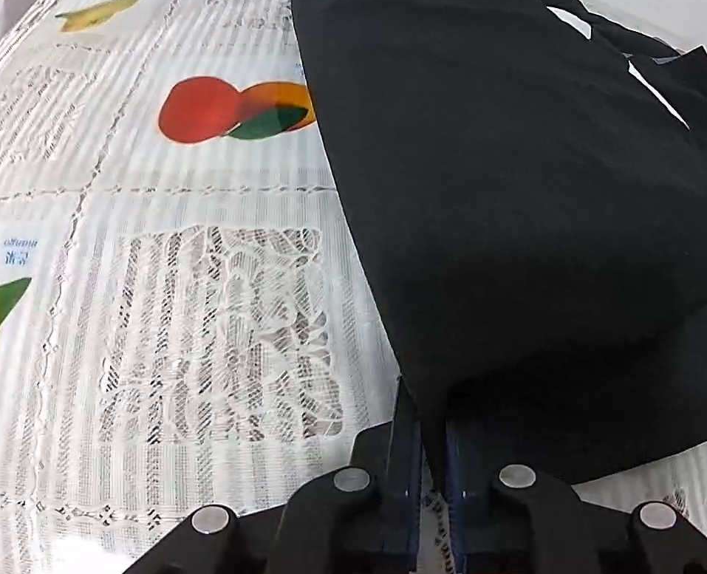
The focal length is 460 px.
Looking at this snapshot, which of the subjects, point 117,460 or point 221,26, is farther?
point 221,26

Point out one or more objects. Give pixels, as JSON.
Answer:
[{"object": "fruit-print lace cloth", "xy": [103, 218]}, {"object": "large black garment", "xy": [510, 173]}]

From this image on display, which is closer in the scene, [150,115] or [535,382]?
[535,382]

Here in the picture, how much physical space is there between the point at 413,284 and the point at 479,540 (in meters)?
0.063

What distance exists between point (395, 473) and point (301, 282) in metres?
0.083

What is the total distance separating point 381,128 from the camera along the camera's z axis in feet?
0.428

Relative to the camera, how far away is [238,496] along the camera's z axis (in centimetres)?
11.3

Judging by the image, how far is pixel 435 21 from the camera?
0.150 metres

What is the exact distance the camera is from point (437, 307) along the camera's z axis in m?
0.110

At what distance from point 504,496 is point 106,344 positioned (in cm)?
12.6

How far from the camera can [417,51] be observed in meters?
0.143

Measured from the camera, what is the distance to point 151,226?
16.3 centimetres

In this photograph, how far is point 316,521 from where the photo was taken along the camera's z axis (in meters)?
0.070

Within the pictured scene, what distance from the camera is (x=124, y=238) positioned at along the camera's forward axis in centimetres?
15.9

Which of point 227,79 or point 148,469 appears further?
point 227,79

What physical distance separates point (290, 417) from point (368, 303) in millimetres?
47

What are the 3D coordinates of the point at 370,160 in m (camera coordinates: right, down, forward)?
(0.004, -0.036, 0.128)

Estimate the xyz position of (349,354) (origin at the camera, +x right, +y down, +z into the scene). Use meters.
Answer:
(-0.001, 0.021, 0.142)
